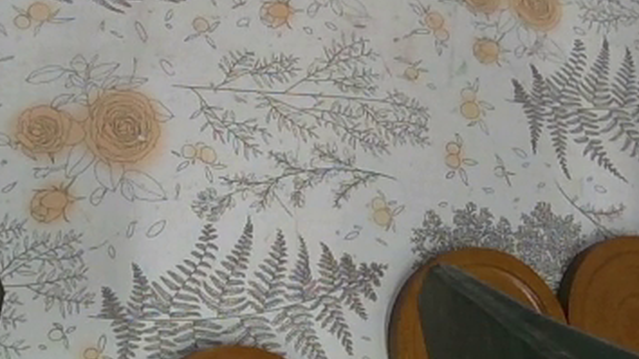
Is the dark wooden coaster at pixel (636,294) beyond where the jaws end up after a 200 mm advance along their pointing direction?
No
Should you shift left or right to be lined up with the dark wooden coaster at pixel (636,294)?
Right
